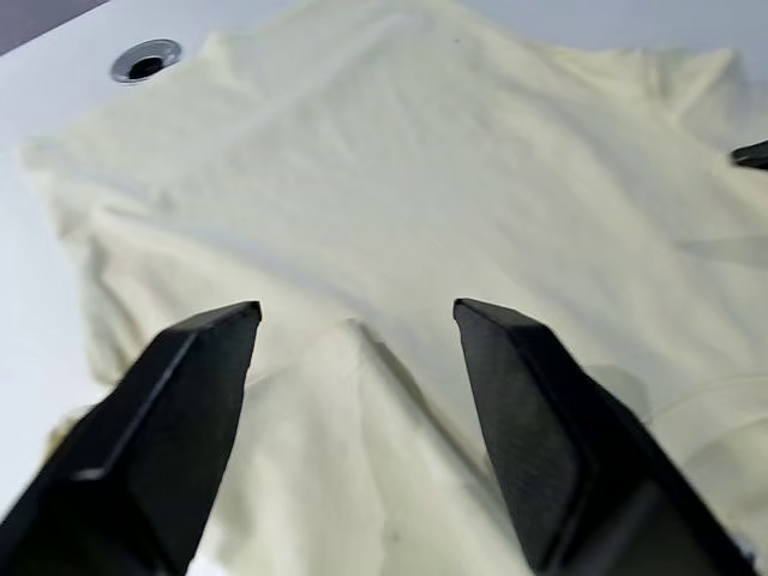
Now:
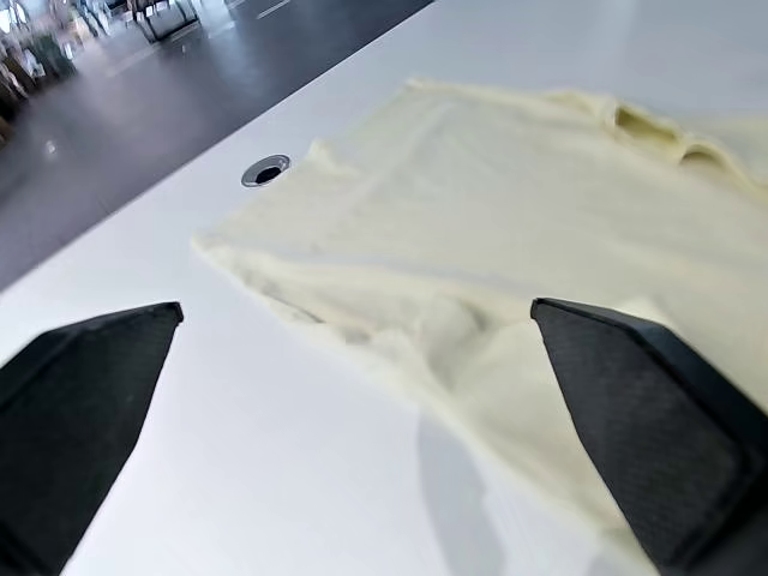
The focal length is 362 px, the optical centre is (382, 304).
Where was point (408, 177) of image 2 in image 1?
[314, 116]
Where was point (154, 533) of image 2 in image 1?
out of view
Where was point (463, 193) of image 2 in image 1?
[371, 162]
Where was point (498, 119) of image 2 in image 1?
[449, 57]
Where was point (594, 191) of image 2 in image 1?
[523, 202]
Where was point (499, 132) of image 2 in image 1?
[443, 78]
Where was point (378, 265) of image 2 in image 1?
[233, 247]
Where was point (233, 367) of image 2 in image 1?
[12, 360]
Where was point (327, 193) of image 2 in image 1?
[207, 115]
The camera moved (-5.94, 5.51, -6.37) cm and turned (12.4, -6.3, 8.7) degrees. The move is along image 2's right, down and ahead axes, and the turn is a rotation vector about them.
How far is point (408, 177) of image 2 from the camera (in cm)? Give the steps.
Same point in image 1: (314, 116)
Lens distortion: small
With the camera's turn undone = (314, 116) rotated by (-12.4, 6.3, -8.7) degrees = (339, 217)
Shift in x = 339 - 408 = -69 px
Pixels from centre = 339 - 382 = -43 px
Depth = (focal length · move right - pixels from centre · move ahead) / shift = (362 · (-5.94) - (-43) · (-6.37)) / (-69) = (-2150.28 - 273.91) / (-69) = -2424.19 / (-69) = 35.1 cm
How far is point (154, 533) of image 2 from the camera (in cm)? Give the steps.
Same point in image 1: out of view, so can't triangulate
Estimated depth ≈ 20.0 cm
